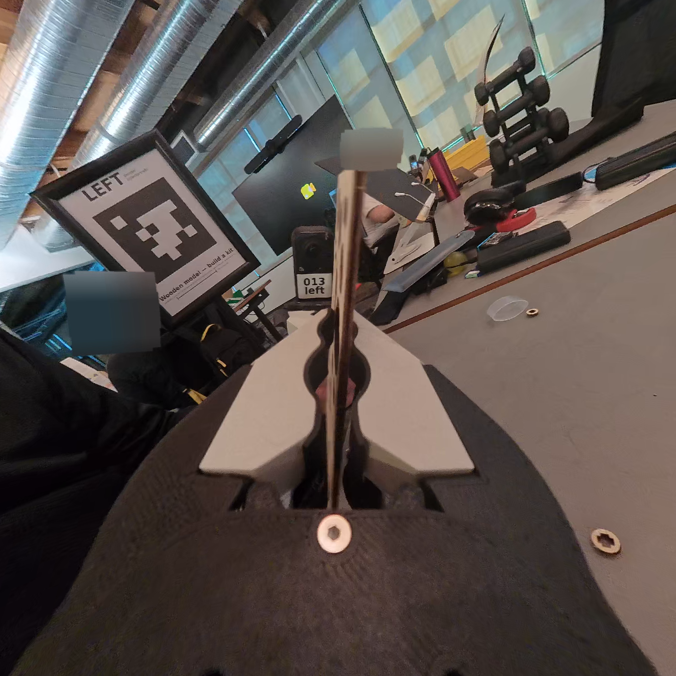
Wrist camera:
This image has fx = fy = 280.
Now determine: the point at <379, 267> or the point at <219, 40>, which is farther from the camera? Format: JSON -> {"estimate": "point at <219, 40>"}
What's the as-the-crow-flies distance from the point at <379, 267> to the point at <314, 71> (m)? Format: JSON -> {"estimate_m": 3.70}
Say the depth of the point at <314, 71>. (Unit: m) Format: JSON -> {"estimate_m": 3.95}
